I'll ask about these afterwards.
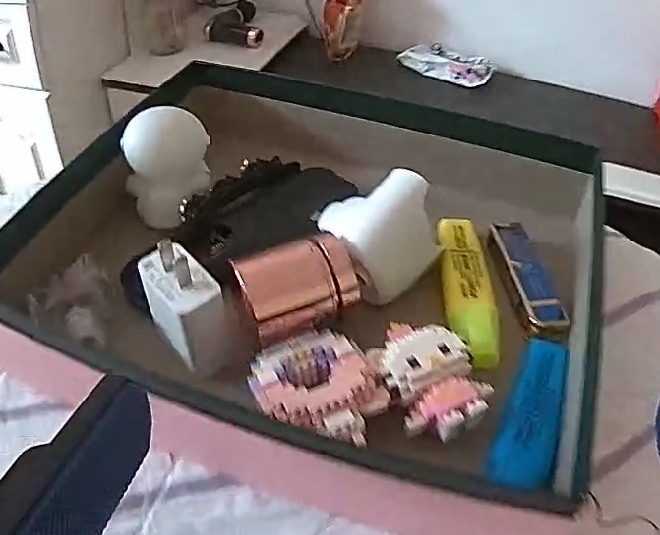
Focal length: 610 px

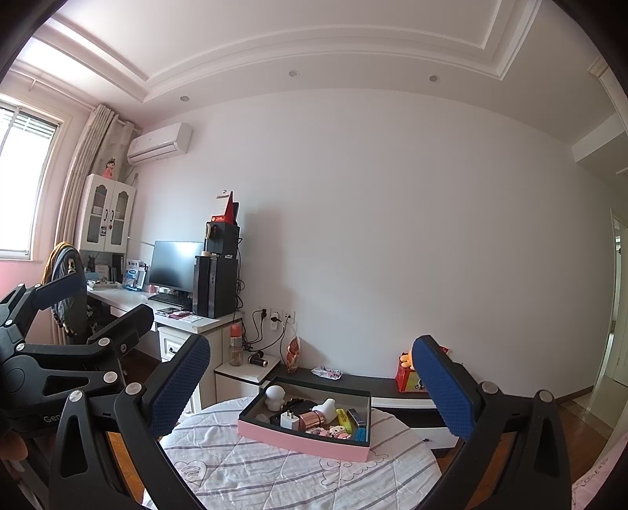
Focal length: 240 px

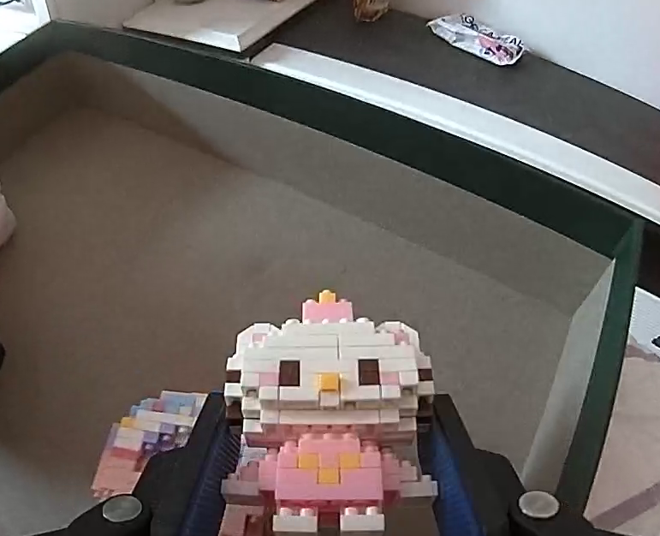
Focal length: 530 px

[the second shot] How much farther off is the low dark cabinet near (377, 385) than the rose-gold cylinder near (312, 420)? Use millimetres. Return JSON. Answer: {"result_mm": 863}
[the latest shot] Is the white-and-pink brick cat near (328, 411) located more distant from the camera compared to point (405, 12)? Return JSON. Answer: {"result": false}
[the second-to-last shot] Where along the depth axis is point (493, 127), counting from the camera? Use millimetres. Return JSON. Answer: {"result_mm": 1319}
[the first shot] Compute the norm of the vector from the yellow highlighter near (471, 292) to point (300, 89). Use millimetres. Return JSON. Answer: {"result_mm": 177}
